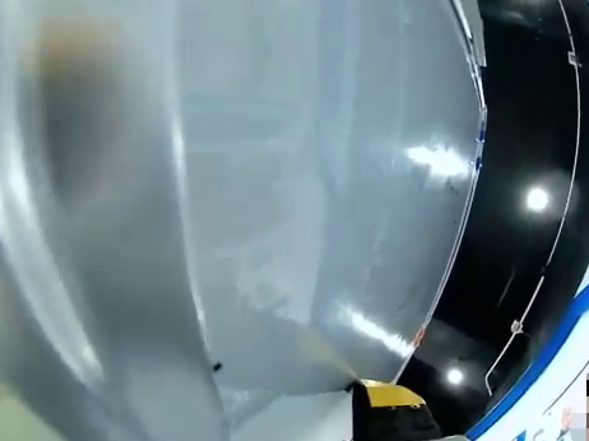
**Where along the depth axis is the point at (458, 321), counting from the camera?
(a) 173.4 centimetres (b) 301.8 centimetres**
(a)

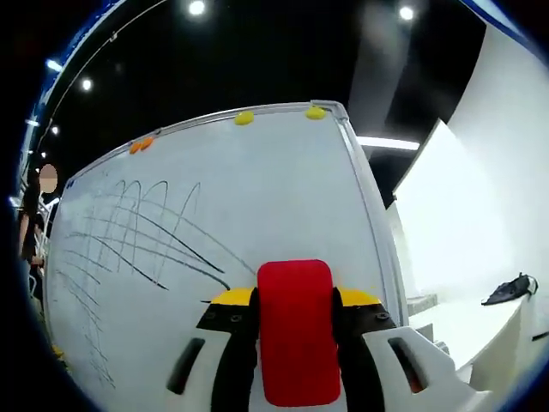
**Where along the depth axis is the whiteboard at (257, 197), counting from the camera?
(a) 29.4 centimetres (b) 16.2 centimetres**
(b)

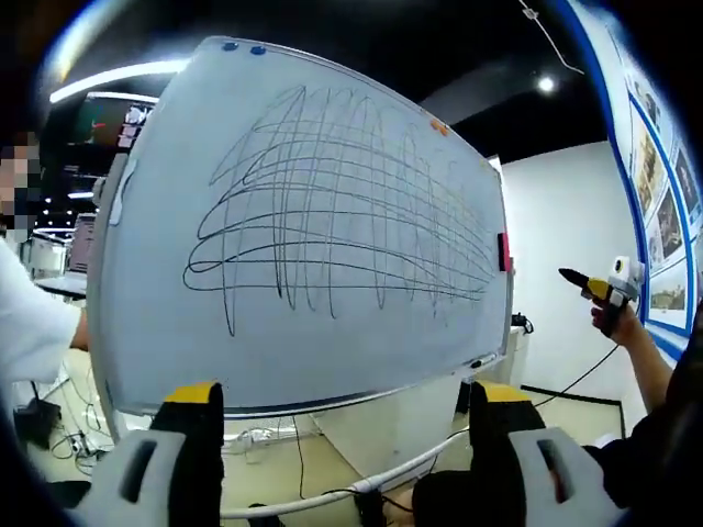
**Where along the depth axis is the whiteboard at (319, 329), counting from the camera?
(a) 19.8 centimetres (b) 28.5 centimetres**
(b)

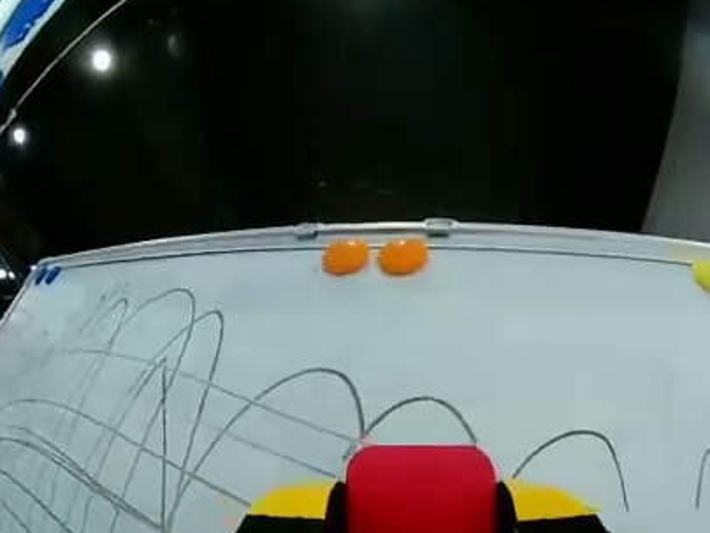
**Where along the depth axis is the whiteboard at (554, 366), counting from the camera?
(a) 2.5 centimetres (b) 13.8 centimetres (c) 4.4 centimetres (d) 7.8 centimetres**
(b)

